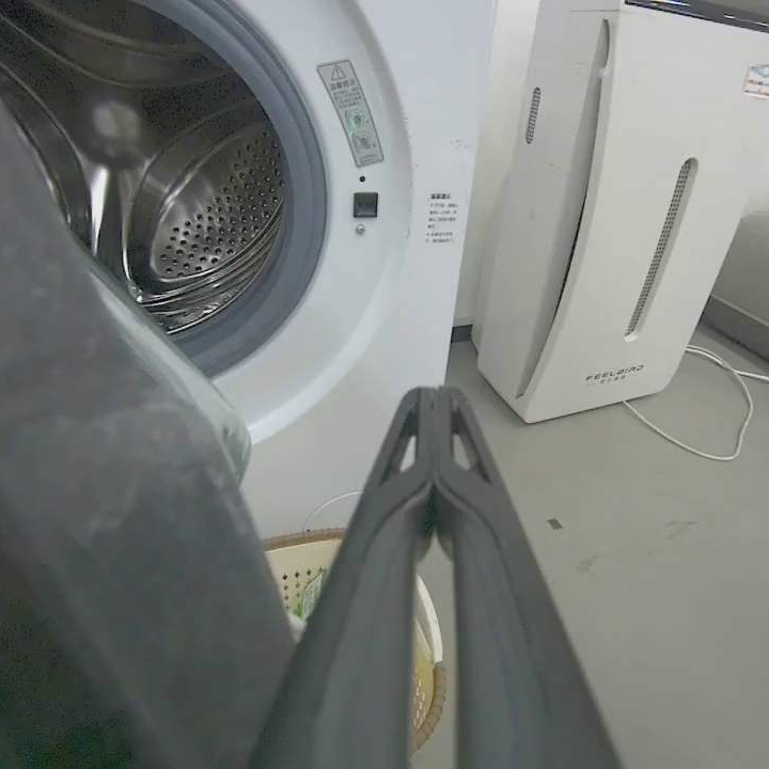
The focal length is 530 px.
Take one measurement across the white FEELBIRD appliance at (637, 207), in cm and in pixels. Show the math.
Physical span ≈ 40.3 cm
Edges: (505, 179), (735, 228)
Span in pixels = sqrt((735 - 505)^2 + (228 - 179)^2) = 235 px
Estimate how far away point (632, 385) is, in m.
1.065
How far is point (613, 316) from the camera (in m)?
0.908
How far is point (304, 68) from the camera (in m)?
0.389
